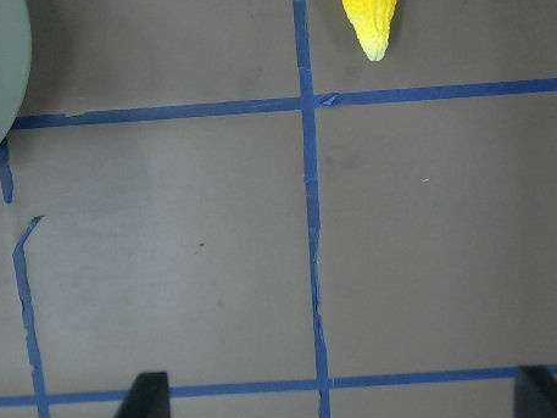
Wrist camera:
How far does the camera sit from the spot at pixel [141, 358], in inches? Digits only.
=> 19.3
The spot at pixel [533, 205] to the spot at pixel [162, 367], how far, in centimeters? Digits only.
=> 33.4
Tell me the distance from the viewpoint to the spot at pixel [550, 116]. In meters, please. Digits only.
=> 0.428
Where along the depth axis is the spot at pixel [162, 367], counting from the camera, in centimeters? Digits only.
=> 49.2
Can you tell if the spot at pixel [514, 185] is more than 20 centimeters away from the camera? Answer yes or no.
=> Yes.
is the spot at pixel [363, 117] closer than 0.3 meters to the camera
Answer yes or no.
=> No.
